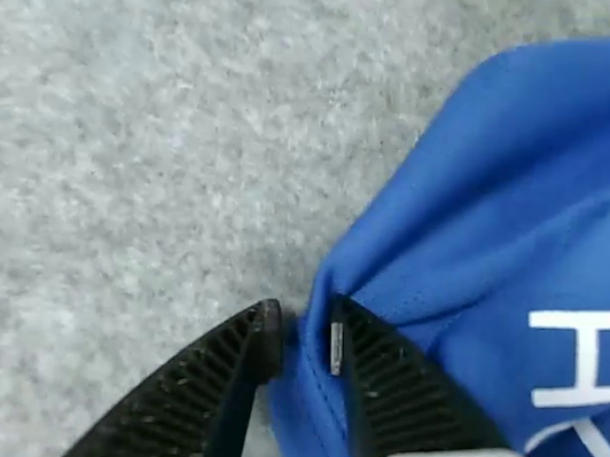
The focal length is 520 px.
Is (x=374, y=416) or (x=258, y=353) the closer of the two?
(x=374, y=416)

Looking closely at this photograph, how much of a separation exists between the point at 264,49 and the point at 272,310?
0.203 ft

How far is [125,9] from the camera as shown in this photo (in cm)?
12.3

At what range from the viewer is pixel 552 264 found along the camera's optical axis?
0.116 m

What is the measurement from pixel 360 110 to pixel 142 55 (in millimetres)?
53

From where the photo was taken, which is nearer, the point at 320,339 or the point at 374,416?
the point at 374,416

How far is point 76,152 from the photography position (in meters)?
0.121

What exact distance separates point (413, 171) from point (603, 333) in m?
0.053

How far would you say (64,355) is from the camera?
11.8cm

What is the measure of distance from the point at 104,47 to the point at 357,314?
0.277ft

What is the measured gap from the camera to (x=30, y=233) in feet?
0.391

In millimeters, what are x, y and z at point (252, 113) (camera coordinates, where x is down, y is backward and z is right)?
(-27, -124, -12)

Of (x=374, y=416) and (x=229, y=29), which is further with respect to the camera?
(x=229, y=29)

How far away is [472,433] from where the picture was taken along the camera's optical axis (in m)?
0.083

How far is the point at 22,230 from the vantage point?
11.9 centimetres

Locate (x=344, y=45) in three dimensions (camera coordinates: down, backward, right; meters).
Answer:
(-0.044, -0.126, 0.010)

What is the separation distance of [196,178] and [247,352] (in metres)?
0.043

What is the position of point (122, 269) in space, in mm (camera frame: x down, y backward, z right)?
(10, -120, -42)

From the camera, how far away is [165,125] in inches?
4.82

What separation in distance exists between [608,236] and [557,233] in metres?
0.010

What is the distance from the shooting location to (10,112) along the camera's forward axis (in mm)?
120
